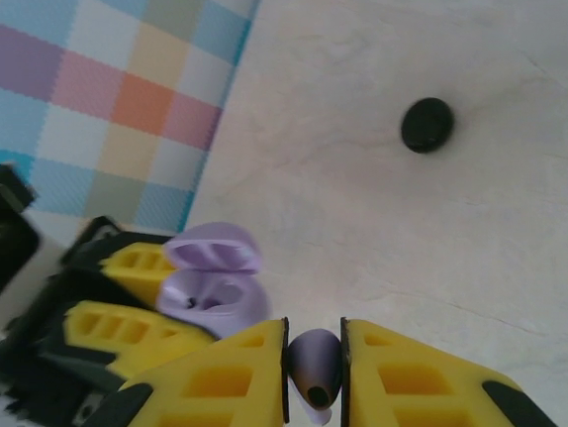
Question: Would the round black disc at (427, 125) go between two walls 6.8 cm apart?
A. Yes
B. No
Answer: A.

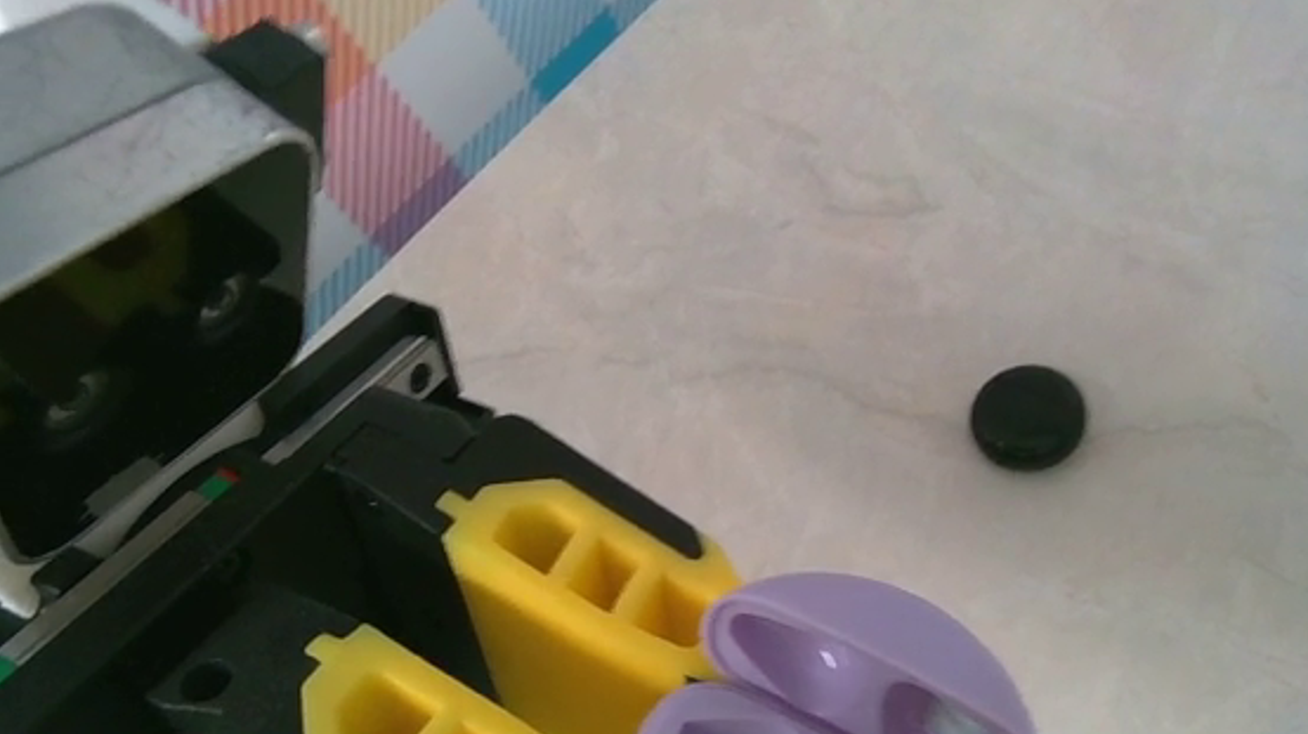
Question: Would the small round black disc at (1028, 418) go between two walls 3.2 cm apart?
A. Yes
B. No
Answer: B.

